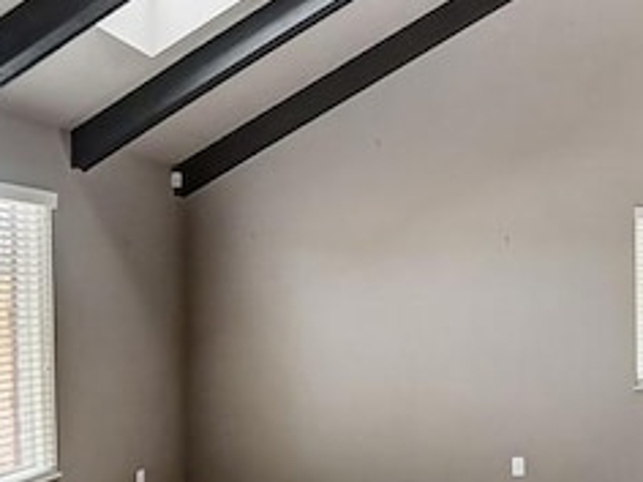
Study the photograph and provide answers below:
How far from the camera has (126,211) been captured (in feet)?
17.1

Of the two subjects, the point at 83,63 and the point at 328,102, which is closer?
the point at 83,63

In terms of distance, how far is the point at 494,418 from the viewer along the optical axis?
5.13m

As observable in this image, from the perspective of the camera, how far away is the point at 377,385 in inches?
211

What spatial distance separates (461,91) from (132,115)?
2059 mm

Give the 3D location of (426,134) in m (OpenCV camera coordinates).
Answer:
(0.71, -0.69, 5.37)

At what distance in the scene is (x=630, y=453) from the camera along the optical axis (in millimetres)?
4854

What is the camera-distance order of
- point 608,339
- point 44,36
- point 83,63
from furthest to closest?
point 608,339, point 83,63, point 44,36

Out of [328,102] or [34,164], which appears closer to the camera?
[34,164]

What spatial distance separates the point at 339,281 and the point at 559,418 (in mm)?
1705

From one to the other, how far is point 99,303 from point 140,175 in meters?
0.91

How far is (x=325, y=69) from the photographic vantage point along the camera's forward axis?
5.37 meters

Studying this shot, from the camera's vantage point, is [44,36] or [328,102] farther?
[328,102]

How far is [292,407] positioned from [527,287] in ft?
5.80

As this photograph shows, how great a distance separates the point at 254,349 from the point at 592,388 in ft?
7.45

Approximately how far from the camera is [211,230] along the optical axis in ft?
19.0

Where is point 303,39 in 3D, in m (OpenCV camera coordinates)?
(-0.07, -1.12, 4.77)

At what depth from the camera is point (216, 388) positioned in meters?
5.71

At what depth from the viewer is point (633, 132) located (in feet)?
16.4

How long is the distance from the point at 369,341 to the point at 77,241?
188 centimetres

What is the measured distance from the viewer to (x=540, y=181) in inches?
202

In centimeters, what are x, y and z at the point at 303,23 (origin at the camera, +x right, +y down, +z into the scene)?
(-6, -106, 416)

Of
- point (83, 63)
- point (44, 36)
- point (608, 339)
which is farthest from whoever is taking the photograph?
point (608, 339)
